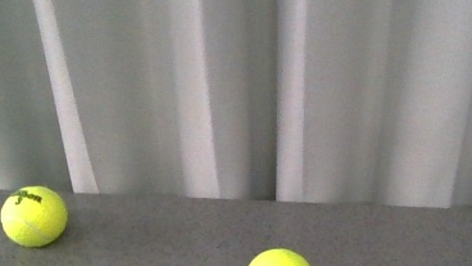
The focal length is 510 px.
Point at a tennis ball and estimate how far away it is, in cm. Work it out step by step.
Position in the image: (33, 212)
Edges: (20, 189), (47, 243)
Apparent size = √((47 - 20)² + (243 - 189)²) = 60 px
Real size ≈ 6.7 cm
Distance from the camera = focal length × real size / apparent size = 510 × 6.7 / 60 = 57.0 cm
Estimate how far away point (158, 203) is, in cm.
67.4
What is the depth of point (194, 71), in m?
0.599
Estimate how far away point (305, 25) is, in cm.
55.3
